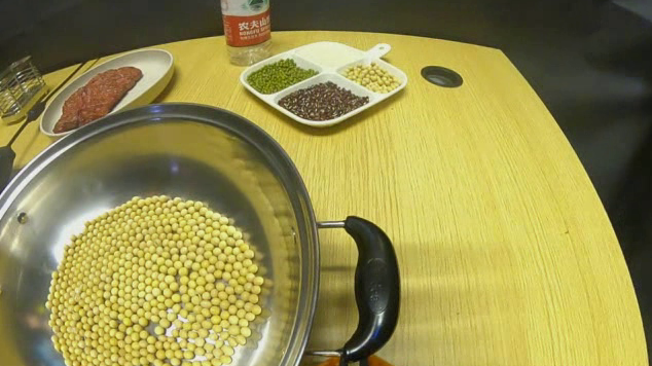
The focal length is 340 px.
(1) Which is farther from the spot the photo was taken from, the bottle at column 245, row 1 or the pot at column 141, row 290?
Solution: the bottle
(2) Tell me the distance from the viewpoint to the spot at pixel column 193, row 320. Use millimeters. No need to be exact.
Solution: approx. 177 mm
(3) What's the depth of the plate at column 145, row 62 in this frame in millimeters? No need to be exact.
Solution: approx. 426 mm
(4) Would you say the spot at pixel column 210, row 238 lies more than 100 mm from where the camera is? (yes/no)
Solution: yes
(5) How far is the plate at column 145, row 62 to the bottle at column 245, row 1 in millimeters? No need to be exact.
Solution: approx. 202 mm
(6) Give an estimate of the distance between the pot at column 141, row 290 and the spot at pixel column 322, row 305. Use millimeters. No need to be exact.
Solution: approx. 125 mm
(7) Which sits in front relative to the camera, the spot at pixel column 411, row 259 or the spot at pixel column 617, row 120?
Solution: the spot at pixel column 411, row 259
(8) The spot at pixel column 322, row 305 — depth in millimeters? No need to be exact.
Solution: approx. 193 mm
